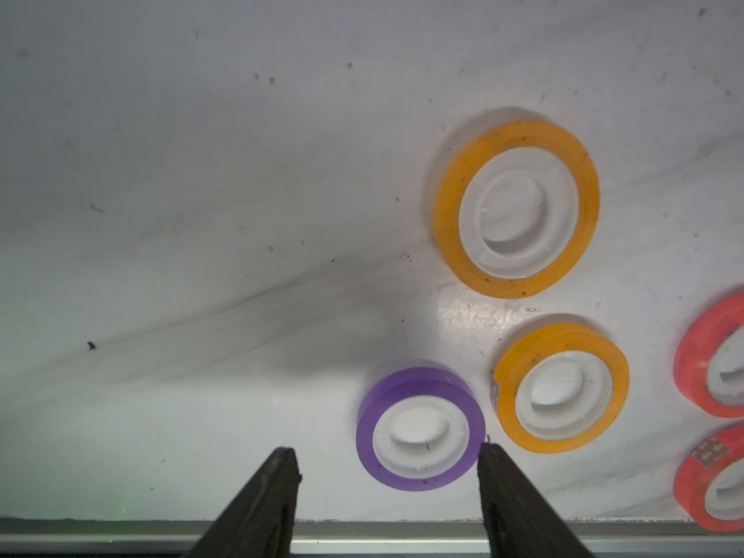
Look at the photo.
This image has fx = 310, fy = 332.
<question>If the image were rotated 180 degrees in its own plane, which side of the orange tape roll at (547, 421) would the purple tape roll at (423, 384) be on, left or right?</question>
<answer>right</answer>
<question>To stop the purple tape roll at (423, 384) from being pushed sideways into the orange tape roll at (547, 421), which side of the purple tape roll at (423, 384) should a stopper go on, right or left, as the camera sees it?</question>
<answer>right</answer>
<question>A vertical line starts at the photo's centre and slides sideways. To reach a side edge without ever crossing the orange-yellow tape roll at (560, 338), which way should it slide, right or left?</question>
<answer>left</answer>
